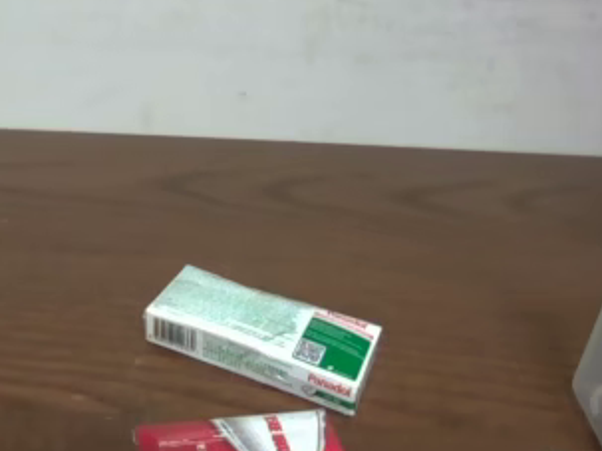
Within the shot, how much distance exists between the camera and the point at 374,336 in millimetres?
343

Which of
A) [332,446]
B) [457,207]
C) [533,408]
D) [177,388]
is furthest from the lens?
[457,207]

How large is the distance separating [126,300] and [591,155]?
481 mm

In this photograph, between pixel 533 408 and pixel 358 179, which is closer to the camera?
pixel 533 408

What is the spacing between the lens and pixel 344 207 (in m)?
0.522

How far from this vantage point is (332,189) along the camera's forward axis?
0.548 metres

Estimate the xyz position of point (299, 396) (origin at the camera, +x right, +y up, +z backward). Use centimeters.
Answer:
(-0.2, -8.9, -33.5)

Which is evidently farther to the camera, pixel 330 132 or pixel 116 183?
pixel 330 132

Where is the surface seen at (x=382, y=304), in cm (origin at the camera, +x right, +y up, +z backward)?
(4.9, -5.0, -41.7)

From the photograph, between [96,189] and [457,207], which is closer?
[96,189]

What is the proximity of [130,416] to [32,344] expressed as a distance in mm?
79

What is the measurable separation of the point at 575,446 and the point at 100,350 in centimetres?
24.8

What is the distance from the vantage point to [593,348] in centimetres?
34.5

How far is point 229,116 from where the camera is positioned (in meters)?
0.597

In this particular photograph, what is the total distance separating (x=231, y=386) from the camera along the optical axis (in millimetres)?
336

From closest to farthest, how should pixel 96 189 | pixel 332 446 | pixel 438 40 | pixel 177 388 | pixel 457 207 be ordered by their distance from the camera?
1. pixel 332 446
2. pixel 177 388
3. pixel 96 189
4. pixel 457 207
5. pixel 438 40

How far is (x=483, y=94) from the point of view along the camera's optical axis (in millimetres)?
614

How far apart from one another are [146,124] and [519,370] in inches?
15.12

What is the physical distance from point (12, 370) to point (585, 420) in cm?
30.1

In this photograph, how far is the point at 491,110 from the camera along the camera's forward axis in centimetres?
62.3

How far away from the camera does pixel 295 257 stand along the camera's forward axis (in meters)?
0.453

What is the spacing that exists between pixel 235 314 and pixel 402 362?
0.100 metres

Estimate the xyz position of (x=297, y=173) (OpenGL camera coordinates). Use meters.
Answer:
(-0.006, 0.044, -0.567)
